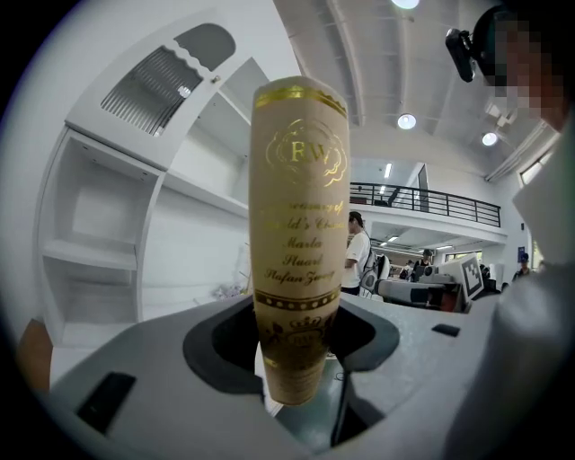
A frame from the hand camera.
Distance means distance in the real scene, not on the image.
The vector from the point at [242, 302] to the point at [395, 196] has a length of 5.196 m.
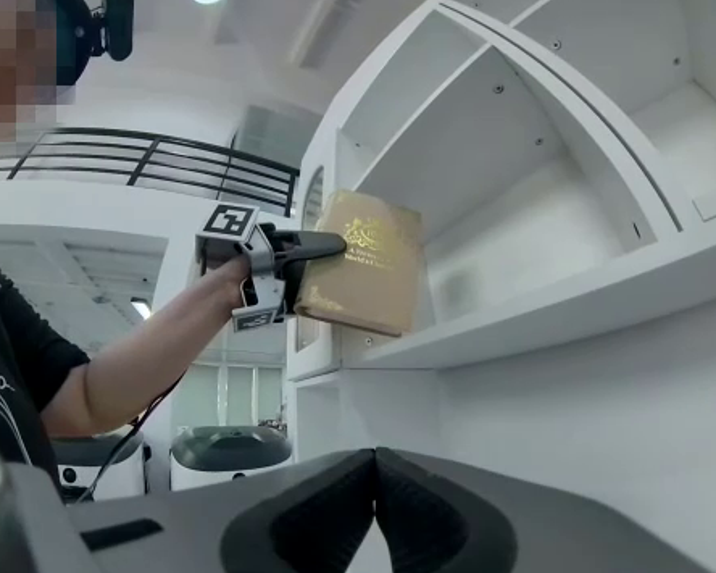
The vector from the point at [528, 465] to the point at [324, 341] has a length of 0.405 m.
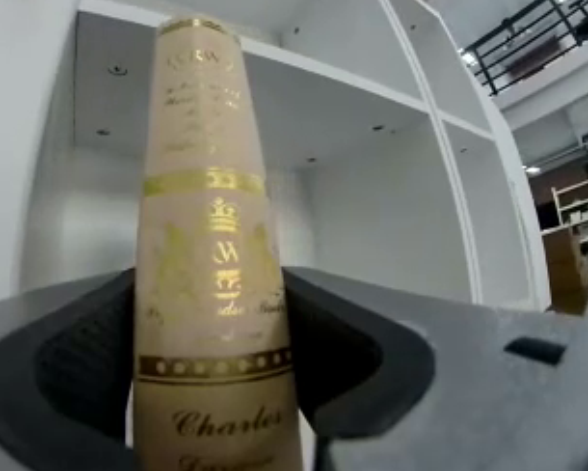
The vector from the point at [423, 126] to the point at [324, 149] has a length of 0.135 m.
